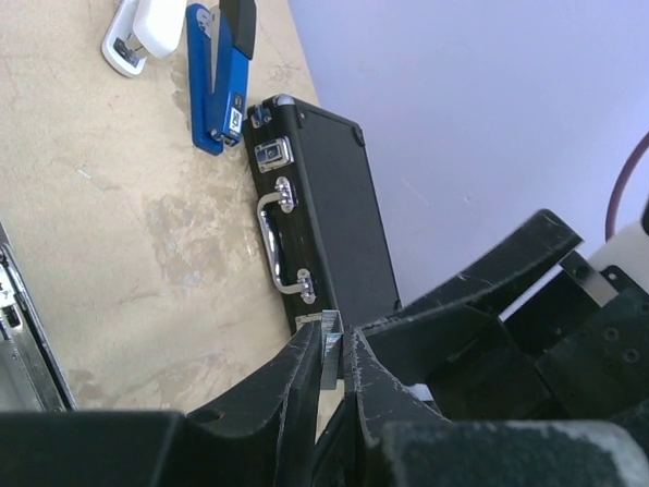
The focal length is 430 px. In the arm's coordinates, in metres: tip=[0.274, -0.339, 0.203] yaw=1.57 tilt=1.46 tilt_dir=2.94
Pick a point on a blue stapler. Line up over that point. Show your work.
Blue stapler: pixel (219, 76)
Where the gripper would land: (53, 385)
Gap right in the image ≈ 0.042 m
Gap up in the image ≈ 0.279 m
Image right, in the arm's axes = (cos(yaw), sin(yaw)) = (cos(1.57), sin(1.57)) = (0.001, 1.000)
Image up, in the arm's axes = (-sin(yaw), cos(yaw)) = (-1.000, 0.001)
Move = gap right × image right + gap up × image up = 0.042 × (0.001, 1.000) + 0.279 × (-1.000, 0.001) = (-0.279, 0.042) m
Target = tip + move = (0.274, -0.339) + (-0.279, 0.042) = (-0.005, -0.297) m
Length of the move = √((-0.279)² + 0.042²) = 0.282 m
Lined up before the move (within 0.02 m)? 0.282 ≥ 0.02, so no
